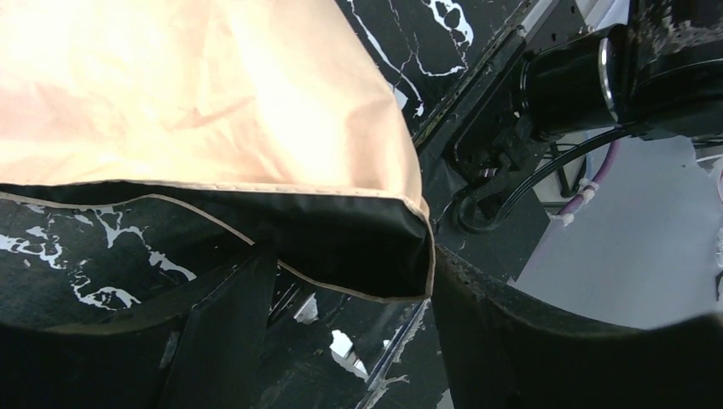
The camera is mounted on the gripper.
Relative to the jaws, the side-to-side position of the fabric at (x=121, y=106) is 7.5 cm left.
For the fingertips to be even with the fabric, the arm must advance 2.2 cm.
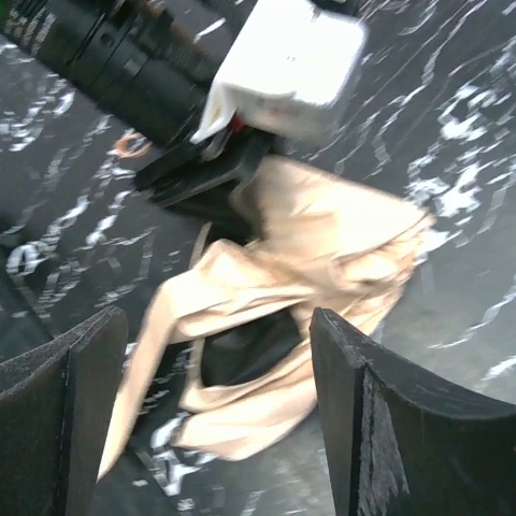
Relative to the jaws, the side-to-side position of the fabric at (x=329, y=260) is 5.9 cm right.
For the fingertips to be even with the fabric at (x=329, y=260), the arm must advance 8.8 cm.
